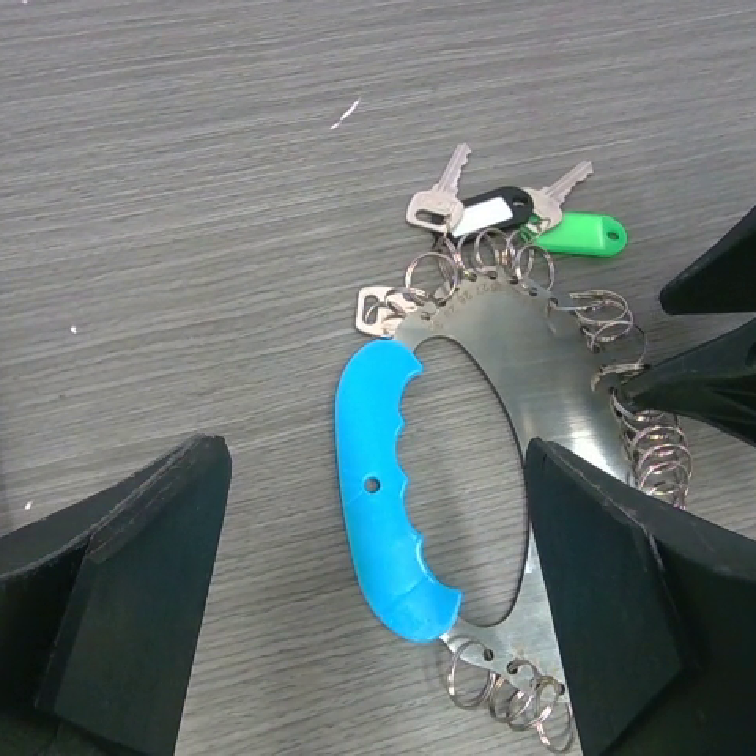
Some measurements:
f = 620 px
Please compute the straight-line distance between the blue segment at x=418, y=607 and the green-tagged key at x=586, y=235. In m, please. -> about 0.175 meters
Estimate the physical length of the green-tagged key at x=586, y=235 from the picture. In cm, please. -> about 3.8 centimeters
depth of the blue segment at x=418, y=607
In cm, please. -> about 22.2 centimeters
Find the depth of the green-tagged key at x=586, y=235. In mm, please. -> about 277 millimeters
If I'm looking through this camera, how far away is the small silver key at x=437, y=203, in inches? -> about 11.0 inches
